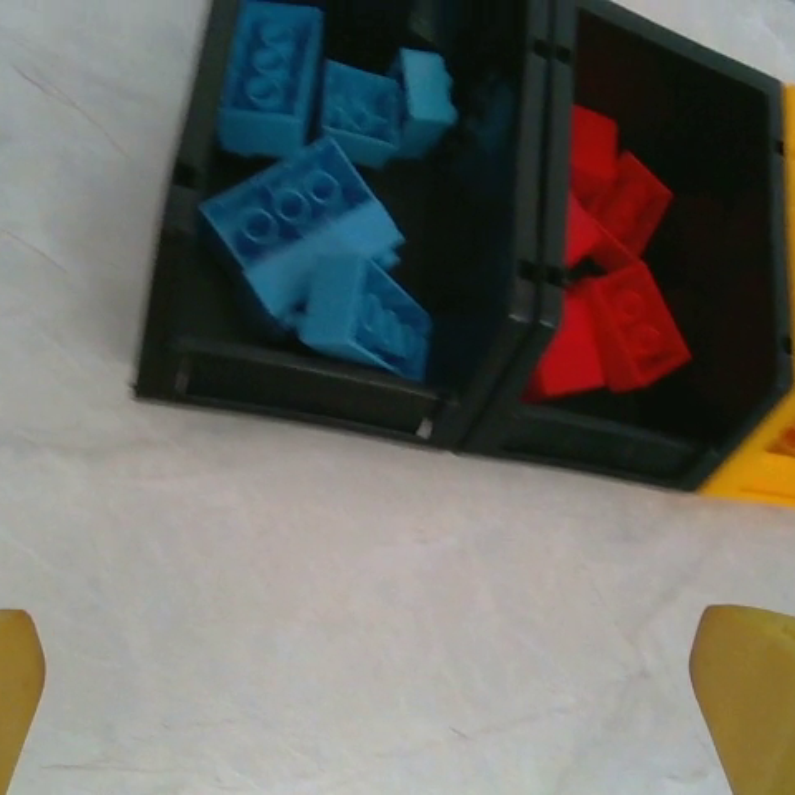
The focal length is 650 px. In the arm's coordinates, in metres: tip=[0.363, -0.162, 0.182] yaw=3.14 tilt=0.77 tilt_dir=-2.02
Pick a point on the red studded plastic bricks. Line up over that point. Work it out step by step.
Red studded plastic bricks: pixel (611, 267)
Going straight down, the gripper lands at: (194, 589)
Offset right in the picture: about 0.183 m
Offset up in the picture: about 0.142 m
Picture right, in the arm's axes = (cos(yaw), sin(yaw)) = (cos(3.14), sin(3.14)) = (-1.000, 0.002)
Picture up, in the arm's axes = (-sin(yaw), cos(yaw)) = (-0.002, -1.000)
Move = offset right * picture right + offset up * picture up = 0.183 * (-1.000, 0.002) + 0.142 * (-0.002, -1.000) = (-0.183, -0.142) m
New position = tip + move = (0.363, -0.162) + (-0.183, -0.142) = (0.180, -0.304) m
Distance to move = sqrt((-0.183)^2 + (-0.142)^2) = 0.232 m
Lined up before the move (within 0.02 m)? 0.232 >= 0.02, so no
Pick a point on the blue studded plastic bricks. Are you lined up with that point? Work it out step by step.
Blue studded plastic bricks: pixel (312, 249)
Going straight down, the gripper lands at: (194, 589)
Offset right in the picture: about 0.032 m
Offset up in the picture: about 0.122 m
Picture right, in the arm's axes = (cos(yaw), sin(yaw)) = (cos(3.14), sin(3.14)) = (-1.000, 0.002)
Picture up, in the arm's axes = (-sin(yaw), cos(yaw)) = (-0.002, -1.000)
Move = offset right * picture right + offset up * picture up = 0.032 * (-1.000, 0.002) + 0.122 * (-0.002, -1.000) = (-0.032, -0.122) m
New position = tip + move = (0.363, -0.162) + (-0.032, -0.122) = (0.331, -0.284) m
Distance to move = sqrt((-0.032)^2 + (-0.122)^2) = 0.126 m
Lined up (within 0.02 m)? 0.126 >= 0.02, so no
